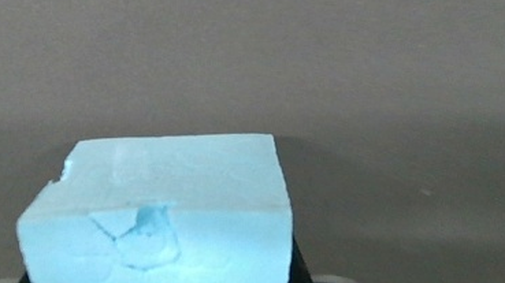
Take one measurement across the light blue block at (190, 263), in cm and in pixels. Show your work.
Real size ≈ 5.9 cm
Opposite edges: (26, 263), (289, 263)
Size in pixels = 289 − 26 = 263 px
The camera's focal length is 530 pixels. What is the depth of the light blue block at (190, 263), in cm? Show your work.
Distance = focal length × real size / size in pixels = 530 × 5.9 / 263 = 11.9 cm
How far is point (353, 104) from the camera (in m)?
0.184
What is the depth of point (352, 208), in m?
0.188
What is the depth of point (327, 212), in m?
0.188
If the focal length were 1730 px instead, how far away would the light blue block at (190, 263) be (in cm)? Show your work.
Distance = focal length × real size / size in pixels = 1730 × 5.9 / 263 = 38.8 cm
